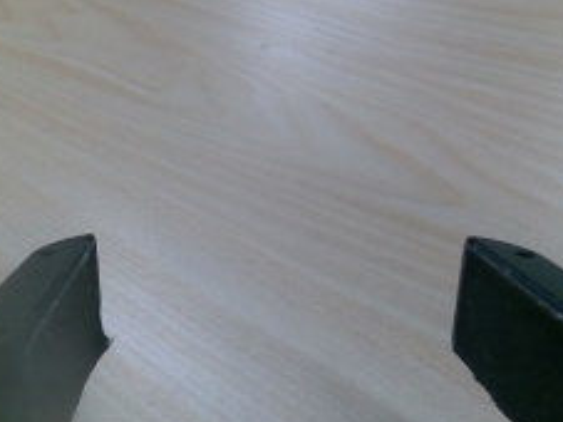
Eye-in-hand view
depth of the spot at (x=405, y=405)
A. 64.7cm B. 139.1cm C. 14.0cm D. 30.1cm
C. 14.0cm
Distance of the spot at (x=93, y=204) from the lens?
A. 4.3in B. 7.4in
B. 7.4in
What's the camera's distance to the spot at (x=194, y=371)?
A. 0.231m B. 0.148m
B. 0.148m
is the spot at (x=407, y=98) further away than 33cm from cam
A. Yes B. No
B. No
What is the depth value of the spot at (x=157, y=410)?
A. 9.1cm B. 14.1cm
B. 14.1cm
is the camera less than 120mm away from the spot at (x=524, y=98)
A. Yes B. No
B. No
